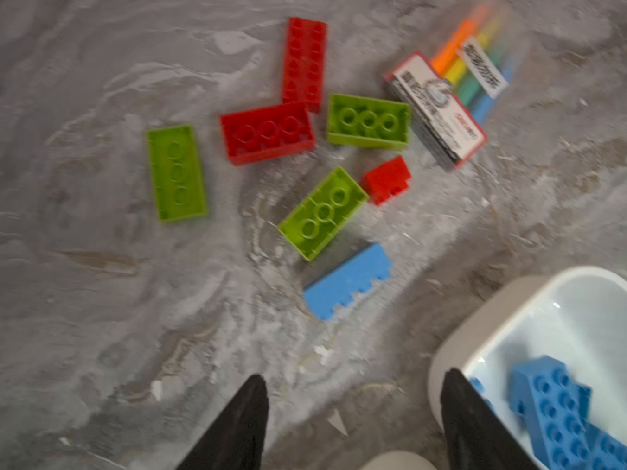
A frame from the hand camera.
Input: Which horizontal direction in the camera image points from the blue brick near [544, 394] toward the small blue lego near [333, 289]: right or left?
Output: left
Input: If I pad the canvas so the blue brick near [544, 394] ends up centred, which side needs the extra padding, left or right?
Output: right
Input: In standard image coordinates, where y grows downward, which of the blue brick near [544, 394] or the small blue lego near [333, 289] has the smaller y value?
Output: the small blue lego
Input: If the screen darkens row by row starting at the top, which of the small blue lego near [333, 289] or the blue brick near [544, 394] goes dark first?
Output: the small blue lego
